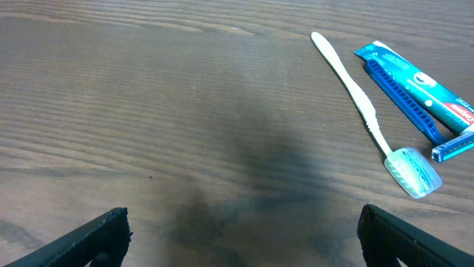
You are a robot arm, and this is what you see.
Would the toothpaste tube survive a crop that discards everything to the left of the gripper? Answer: yes
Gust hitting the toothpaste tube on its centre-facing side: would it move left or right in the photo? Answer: right
